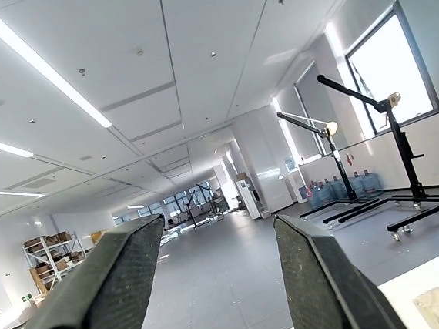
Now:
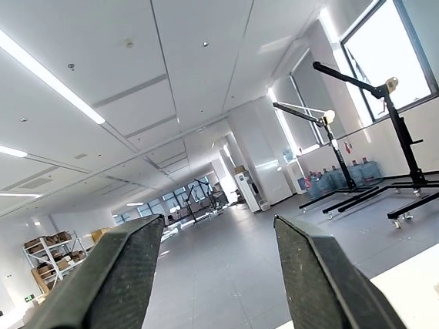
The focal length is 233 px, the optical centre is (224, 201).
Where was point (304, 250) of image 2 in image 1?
on the gripper
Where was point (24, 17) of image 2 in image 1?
[39, 22]
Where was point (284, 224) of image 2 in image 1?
on the gripper
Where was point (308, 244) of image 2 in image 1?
on the gripper
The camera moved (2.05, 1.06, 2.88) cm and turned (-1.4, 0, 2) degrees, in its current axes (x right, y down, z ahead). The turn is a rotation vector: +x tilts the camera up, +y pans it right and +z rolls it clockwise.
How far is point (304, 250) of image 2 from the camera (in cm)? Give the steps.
In image 1: it moves with the camera, so can't triangulate
Depth by eye ≈ 7.2 cm
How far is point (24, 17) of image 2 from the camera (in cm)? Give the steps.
In image 1: (39, 22)
Lens distortion: too large to triangulate
Depth by eye ≈ 161.2 cm
